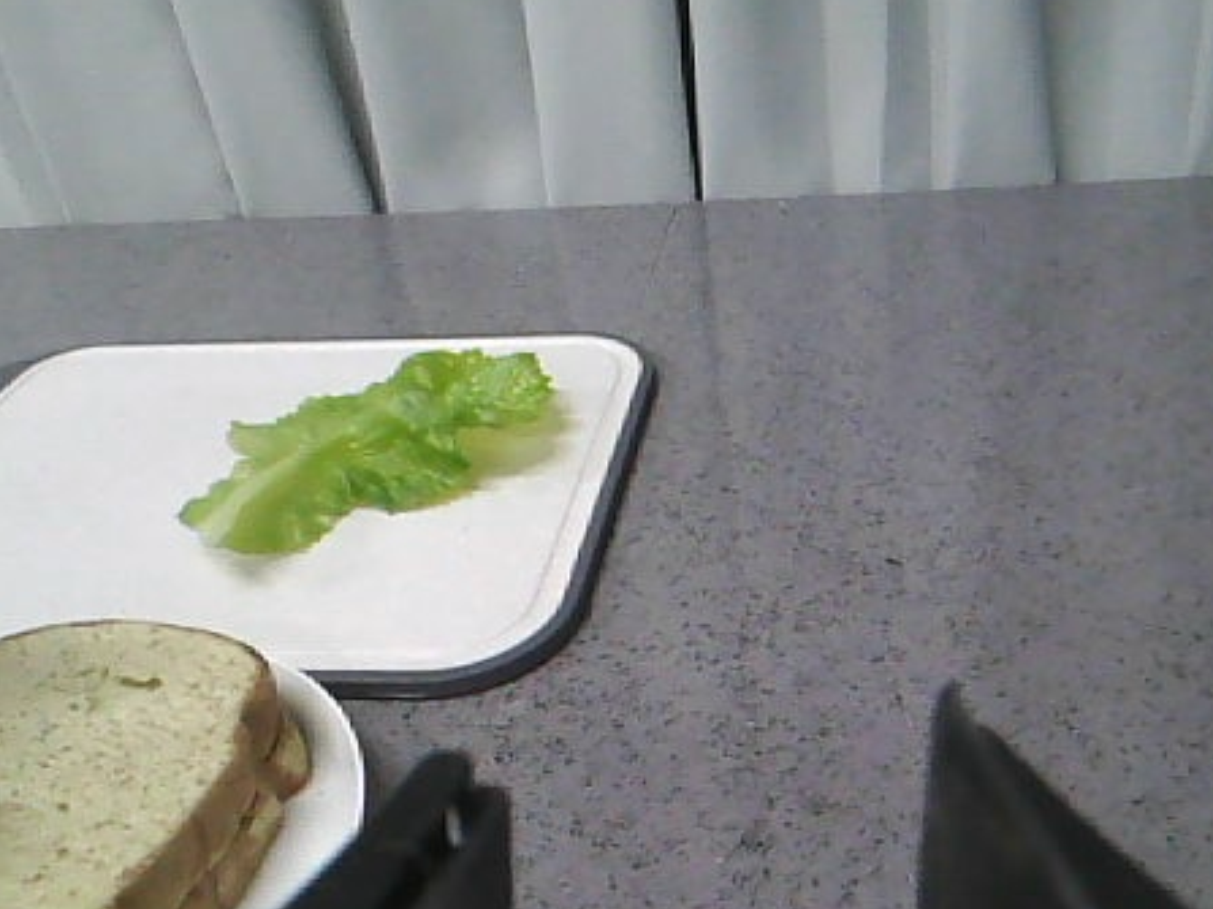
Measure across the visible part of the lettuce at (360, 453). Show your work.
Real size ≈ 15.0 cm
Edge pixels: (185, 521), (549, 380)
Apparent size = √((549 − 185)² + (521 − 380)²) = 390 px
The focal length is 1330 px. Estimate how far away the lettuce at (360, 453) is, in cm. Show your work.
Depth = focal length × real size ÷ apparent size = 1330 × 15.0 ÷ 390 = 51.2 cm
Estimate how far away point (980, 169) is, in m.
0.751
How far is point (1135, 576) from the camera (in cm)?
44.4
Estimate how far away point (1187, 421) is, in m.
0.523
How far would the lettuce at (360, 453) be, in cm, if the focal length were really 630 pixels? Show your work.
Depth = focal length × real size ÷ apparent size = 630 × 15.0 ÷ 390 = 24.2 cm
